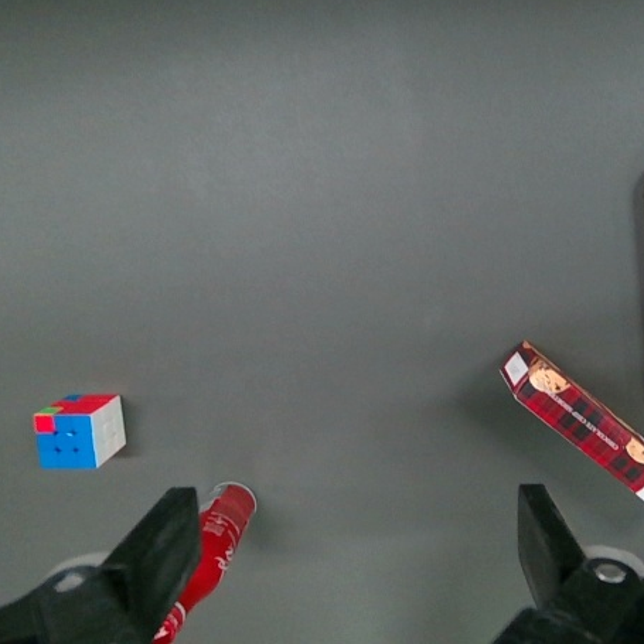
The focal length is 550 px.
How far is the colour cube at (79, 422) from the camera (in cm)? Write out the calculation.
Physical size ≈ 7.4 cm
Edges: (79, 395), (79, 467)
Size in pixels = 467 − 395 = 72 px
Distance from the camera = focal length × physical size ÷ size in pixels = 550 × 7.4 ÷ 72 = 56.5 cm
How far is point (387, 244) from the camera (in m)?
0.535
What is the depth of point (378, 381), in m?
0.560
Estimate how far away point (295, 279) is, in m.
0.543
